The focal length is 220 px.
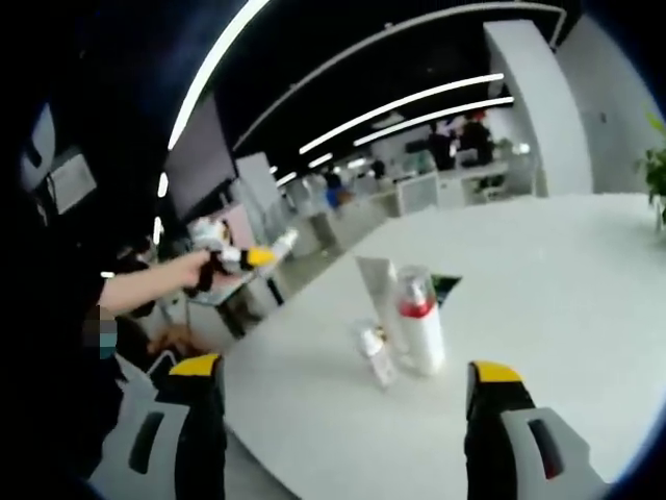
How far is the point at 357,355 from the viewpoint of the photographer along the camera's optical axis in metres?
0.374

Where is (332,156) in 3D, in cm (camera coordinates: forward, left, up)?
(460.2, 31.8, 233.8)

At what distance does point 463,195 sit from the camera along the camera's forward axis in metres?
2.065

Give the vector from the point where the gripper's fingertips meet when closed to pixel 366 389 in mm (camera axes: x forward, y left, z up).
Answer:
(169, -20, -141)

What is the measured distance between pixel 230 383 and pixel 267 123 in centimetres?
444.4

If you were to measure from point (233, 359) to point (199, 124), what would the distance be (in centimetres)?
77.5

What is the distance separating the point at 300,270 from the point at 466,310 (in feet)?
10.836

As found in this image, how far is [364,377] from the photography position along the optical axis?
12.59 inches

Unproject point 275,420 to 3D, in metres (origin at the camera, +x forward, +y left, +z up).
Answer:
(0.280, 0.117, -0.263)

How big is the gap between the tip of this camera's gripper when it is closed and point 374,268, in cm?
14.8

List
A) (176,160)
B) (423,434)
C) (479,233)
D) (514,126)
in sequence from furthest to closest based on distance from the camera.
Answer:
1. (514,126)
2. (176,160)
3. (479,233)
4. (423,434)

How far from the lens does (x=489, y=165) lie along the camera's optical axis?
2239 mm

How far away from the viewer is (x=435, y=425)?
19.7cm

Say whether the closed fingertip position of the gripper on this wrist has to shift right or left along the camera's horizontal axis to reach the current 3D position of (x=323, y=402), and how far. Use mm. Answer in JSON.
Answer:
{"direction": "left", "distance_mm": 48}

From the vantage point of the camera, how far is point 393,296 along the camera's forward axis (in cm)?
26.2

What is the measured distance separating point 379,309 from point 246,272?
26.2 centimetres

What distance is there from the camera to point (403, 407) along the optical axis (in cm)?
24.2

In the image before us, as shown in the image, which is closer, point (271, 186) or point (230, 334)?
point (230, 334)

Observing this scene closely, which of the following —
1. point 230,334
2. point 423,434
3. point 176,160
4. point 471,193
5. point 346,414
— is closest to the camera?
point 423,434

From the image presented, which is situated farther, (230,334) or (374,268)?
(230,334)

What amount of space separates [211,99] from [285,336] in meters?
0.772

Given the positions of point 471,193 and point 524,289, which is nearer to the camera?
point 524,289

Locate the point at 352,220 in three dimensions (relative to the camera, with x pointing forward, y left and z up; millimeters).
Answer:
(2944, -77, 538)

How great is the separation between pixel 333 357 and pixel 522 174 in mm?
2138

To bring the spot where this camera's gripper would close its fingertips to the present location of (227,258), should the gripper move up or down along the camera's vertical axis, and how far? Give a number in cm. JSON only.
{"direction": "up", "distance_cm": 5.8}

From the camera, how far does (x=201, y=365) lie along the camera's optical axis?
0.082 meters

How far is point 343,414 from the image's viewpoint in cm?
26.4
